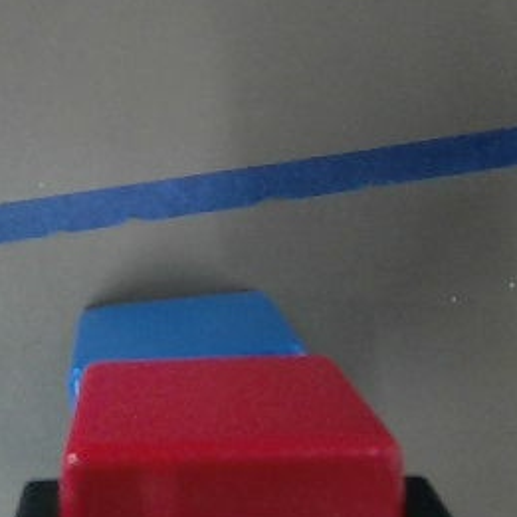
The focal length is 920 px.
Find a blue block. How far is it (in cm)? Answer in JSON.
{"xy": [238, 323], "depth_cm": 21.1}
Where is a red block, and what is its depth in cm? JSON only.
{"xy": [234, 484], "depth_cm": 13.6}
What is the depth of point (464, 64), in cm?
23.2
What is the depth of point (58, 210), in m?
0.233
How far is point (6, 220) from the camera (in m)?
0.233
